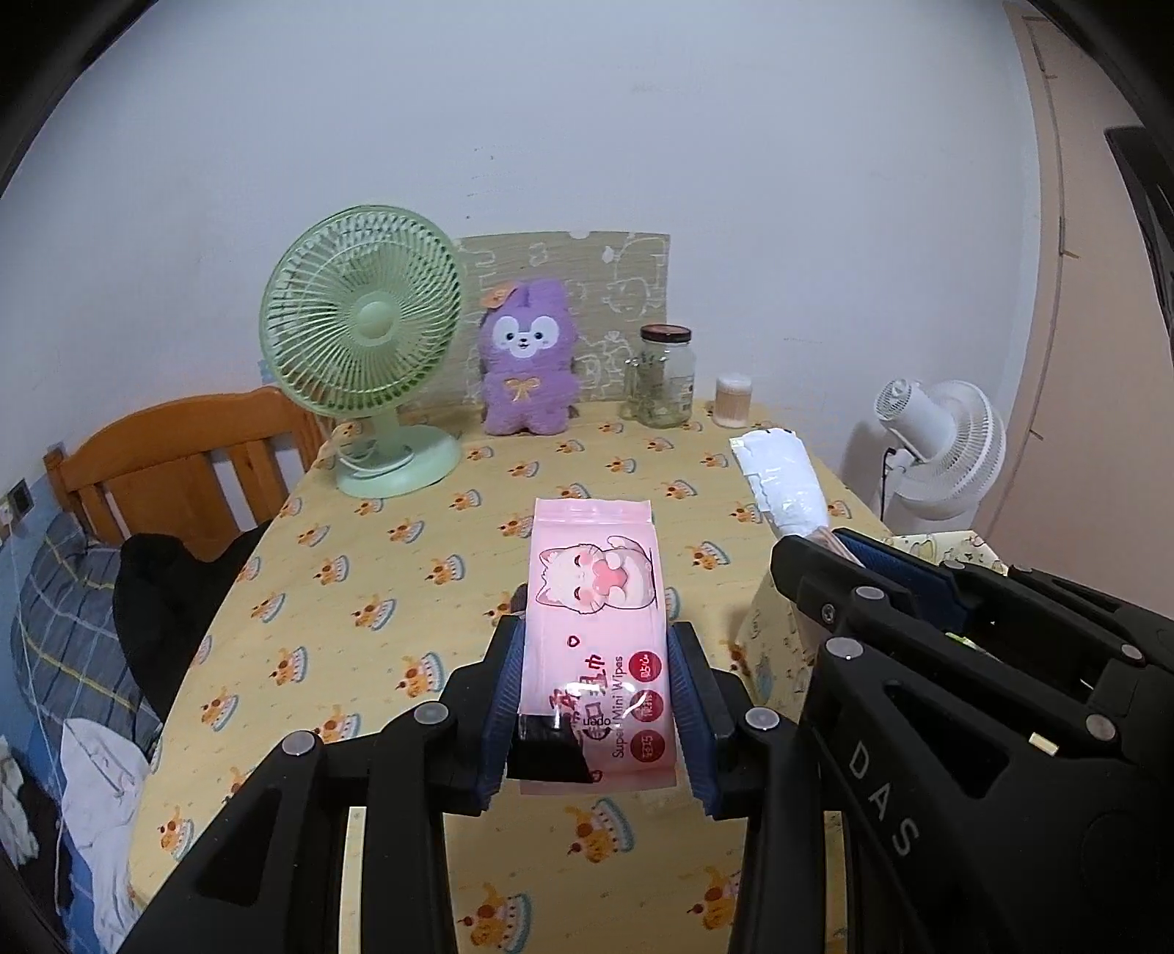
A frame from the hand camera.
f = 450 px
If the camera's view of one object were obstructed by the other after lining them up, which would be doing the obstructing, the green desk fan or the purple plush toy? The green desk fan
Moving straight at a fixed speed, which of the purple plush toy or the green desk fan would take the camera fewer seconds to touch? The green desk fan
